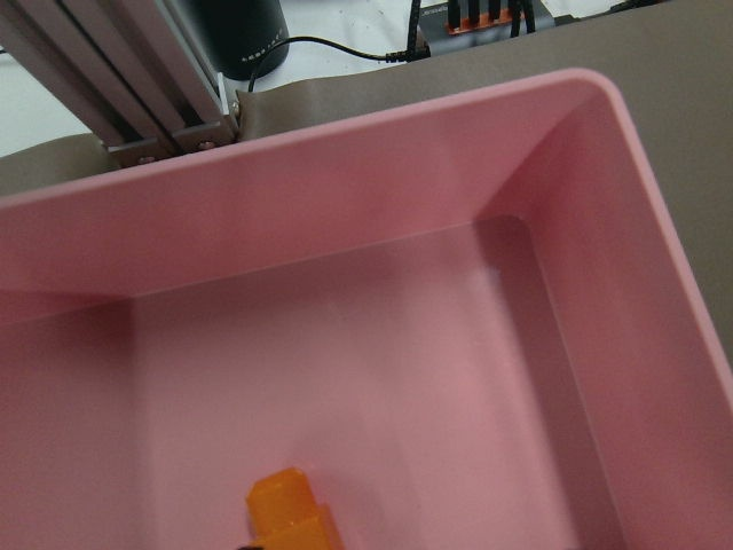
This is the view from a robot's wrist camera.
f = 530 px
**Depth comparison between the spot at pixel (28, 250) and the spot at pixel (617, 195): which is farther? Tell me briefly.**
It's the spot at pixel (28, 250).

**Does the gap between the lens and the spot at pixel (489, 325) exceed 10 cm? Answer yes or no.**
yes

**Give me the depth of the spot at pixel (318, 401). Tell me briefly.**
25.2 cm.

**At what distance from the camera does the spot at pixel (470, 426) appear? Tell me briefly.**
It's 24.5 cm away.

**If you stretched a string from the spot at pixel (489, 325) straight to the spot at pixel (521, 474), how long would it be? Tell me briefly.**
It's about 6.8 cm.

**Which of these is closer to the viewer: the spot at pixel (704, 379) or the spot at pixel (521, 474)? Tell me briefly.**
The spot at pixel (704, 379).

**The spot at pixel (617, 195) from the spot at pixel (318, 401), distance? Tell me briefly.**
I get 15.7 cm.

